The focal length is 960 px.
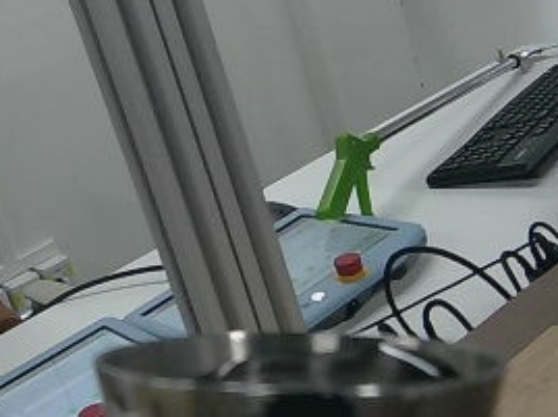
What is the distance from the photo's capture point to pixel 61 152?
2.573m

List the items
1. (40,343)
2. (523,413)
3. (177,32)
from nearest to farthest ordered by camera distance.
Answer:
1. (177,32)
2. (523,413)
3. (40,343)

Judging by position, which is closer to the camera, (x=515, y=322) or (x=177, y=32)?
(x=177, y=32)

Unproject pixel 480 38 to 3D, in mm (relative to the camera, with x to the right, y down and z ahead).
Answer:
(534, -455, 2610)

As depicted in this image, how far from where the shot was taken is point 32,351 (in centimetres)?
111.1

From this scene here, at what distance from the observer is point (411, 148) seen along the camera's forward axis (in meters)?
1.437

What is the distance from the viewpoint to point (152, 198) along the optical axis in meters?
0.500

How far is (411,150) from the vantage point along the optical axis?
1427mm

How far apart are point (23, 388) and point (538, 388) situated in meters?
0.563

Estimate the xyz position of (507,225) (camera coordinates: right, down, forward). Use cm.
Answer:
(24.9, 1.8, 108.2)

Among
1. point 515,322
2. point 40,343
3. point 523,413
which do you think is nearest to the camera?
point 523,413

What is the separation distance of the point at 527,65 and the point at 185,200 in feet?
4.106

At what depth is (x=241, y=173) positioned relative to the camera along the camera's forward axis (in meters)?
0.520

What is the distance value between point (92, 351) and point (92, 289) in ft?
0.846

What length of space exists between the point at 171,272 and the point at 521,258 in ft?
1.449

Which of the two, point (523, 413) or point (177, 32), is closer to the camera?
point (177, 32)

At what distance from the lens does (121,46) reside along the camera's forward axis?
472 mm

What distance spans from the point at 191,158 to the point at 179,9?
0.077 m

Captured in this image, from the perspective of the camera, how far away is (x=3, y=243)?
2.484m

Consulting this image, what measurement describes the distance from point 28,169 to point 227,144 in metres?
2.103

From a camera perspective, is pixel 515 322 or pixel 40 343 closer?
pixel 515 322

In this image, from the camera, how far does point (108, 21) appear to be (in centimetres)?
46.8

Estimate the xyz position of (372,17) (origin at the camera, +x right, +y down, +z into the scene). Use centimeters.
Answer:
(23.6, -48.7, 247.1)
